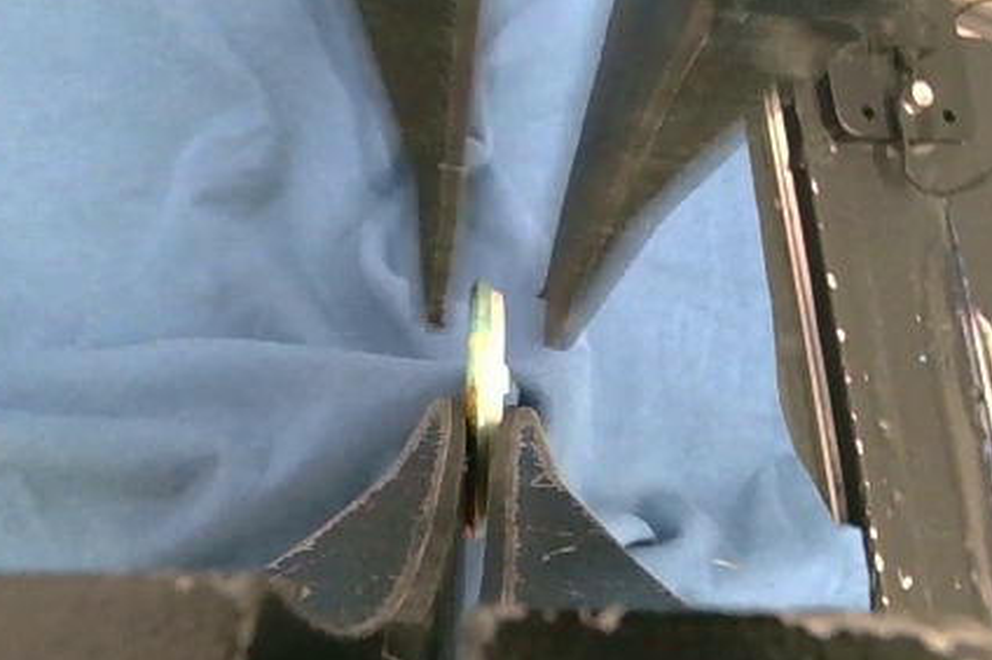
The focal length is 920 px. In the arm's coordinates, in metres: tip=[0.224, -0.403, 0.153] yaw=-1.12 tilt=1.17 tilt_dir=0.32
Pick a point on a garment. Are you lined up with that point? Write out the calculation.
Garment: at (101, 326)
Where the gripper would land if lowered straight down: (379, 494)
Offset right in the picture ~ -0.082 m
Offset up in the picture ~ 0.043 m
Picture right, in the arm's axes = (cos(yaw), sin(yaw)) = (cos(-1.12), sin(-1.12)) = (0.436, -0.900)
Picture up, in the arm's axes = (-sin(yaw), cos(yaw)) = (0.900, 0.436)
Move = offset right * picture right + offset up * picture up = -0.082 * (0.436, -0.900) + 0.043 * (0.900, 0.436) = (0.003, 0.093) m
New position = tip + move = (0.224, -0.403) + (0.003, 0.093) = (0.227, -0.310) m
Distance to move = sqrt(0.003**2 + 0.093**2) = 0.093 m
Lined up (within 0.02 m)? 0.093 >= 0.02, so no
